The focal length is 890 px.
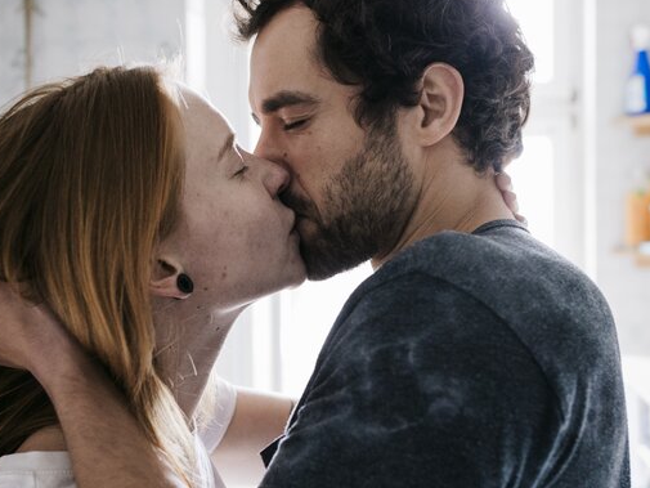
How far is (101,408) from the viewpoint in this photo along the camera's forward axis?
34.0 inches

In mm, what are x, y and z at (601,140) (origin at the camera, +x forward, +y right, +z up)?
(3184, 977, 363)

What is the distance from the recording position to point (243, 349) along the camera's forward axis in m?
2.86

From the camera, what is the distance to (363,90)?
106 cm

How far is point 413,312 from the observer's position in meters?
0.73

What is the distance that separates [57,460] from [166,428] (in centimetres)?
13

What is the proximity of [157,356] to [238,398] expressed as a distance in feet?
1.26

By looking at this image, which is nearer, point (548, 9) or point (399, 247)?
point (399, 247)

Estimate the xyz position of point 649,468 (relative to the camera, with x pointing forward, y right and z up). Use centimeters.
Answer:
(254, 92, -64)

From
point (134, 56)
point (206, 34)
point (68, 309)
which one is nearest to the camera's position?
point (68, 309)

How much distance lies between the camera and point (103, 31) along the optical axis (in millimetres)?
2245

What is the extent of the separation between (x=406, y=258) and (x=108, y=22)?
1.69 metres

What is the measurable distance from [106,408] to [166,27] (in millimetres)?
1540

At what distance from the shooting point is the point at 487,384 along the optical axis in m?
0.70

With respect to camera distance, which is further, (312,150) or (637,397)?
(637,397)

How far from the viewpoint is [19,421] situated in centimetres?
93

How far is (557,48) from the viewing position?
11.3ft

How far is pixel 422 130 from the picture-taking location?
3.50 ft

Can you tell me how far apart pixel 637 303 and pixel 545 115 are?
81 centimetres

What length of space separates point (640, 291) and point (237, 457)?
2.20m

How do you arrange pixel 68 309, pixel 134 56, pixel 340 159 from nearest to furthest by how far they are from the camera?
pixel 68 309 → pixel 340 159 → pixel 134 56

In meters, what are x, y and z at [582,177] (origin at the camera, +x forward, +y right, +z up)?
(3.46, 0.99, 0.26)
